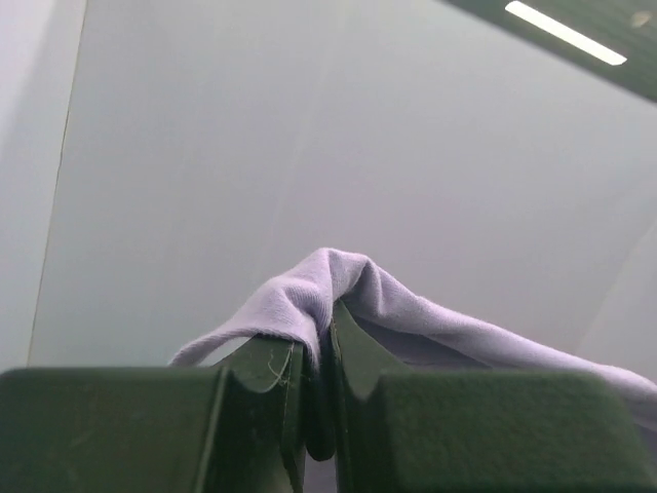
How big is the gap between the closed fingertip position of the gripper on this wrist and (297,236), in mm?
661

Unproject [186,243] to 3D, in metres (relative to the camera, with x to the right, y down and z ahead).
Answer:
(-0.257, -0.012, 0.771)

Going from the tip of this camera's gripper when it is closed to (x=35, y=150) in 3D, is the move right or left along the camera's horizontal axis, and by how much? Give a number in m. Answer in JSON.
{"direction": "left", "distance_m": 0.427}

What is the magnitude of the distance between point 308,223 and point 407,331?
0.669 metres

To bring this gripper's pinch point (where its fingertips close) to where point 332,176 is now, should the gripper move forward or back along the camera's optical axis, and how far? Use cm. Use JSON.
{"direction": "forward", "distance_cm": 63.3}

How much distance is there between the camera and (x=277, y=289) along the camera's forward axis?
113 mm

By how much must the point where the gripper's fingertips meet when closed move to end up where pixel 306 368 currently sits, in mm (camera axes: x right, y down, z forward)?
(-2, 11, -49)

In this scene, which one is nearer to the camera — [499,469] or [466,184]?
[499,469]

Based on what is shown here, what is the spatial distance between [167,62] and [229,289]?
42.6 cm

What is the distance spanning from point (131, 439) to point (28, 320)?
0.878m

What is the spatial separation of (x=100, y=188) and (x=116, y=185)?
0.028 meters

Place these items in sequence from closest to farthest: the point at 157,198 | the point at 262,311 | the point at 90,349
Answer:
the point at 262,311
the point at 157,198
the point at 90,349

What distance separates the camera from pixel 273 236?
79.9cm

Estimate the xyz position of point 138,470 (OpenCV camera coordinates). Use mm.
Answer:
(-13, 16, 28)

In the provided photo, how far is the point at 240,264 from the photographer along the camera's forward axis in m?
0.804

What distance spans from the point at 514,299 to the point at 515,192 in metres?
0.256

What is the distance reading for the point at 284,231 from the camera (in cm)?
80.0

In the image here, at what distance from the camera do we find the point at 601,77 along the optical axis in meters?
0.807

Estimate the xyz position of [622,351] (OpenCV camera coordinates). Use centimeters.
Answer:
(68.3, 22.9, 89.8)

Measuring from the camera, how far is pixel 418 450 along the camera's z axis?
0.110 feet

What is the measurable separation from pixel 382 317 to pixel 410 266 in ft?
2.467

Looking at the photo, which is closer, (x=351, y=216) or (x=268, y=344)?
(x=268, y=344)

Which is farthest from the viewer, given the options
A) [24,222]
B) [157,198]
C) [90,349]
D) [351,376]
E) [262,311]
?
[90,349]

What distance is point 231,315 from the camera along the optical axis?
2.735 ft

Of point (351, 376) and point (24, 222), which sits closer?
point (351, 376)

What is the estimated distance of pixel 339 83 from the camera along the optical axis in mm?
731

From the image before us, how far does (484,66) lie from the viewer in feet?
2.489
